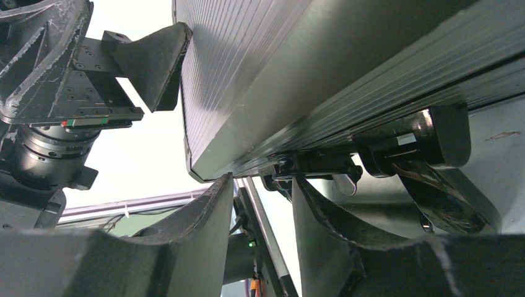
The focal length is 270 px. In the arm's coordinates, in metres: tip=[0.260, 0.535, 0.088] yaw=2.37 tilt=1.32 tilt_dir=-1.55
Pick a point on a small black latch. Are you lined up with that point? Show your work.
Small black latch: pixel (316, 166)
Spot straight below the gripper: (322, 173)
Offset right in the image ≈ 0.021 m (measured parallel to the ground, though from here the point appears left of the landing spot)
Offset up in the image ≈ 0.010 m
Image right, in the arm's axes = (cos(yaw), sin(yaw)) = (cos(2.37), sin(2.37)) = (-0.717, 0.697)
Image up, in the arm's axes = (-sin(yaw), cos(yaw)) = (-0.697, -0.717)
Move = offset right × image right + offset up × image up = 0.021 × (-0.717, 0.697) + 0.010 × (-0.697, -0.717) = (-0.022, 0.007) m
Goal = tip + move = (0.260, 0.535) + (-0.022, 0.007) = (0.238, 0.542) m
Distance to move = √((-0.022)² + 0.007²) = 0.023 m
Lined up (within 0.02 m)? 0.023 ≥ 0.02, so no
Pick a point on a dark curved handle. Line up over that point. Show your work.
Dark curved handle: pixel (443, 185)
Spot straight below the gripper: (322, 173)
Offset right in the image ≈ 0.076 m
Offset up in the image ≈ 0.014 m (measured parallel to the ground, though from here the point appears below the landing spot)
Image right, in the arm's axes = (cos(yaw), sin(yaw)) = (cos(2.37), sin(2.37)) = (-0.717, 0.697)
Image up, in the arm's axes = (-sin(yaw), cos(yaw)) = (-0.697, -0.717)
Move = offset right × image right + offset up × image up = 0.076 × (-0.717, 0.697) + 0.014 × (-0.697, -0.717) = (-0.064, 0.043) m
Goal = tip + move = (0.260, 0.535) + (-0.064, 0.043) = (0.196, 0.578) m
Distance to move = √((-0.064)² + 0.043²) = 0.077 m
Lined up before the move (within 0.02 m)? 0.077 ≥ 0.02, so no
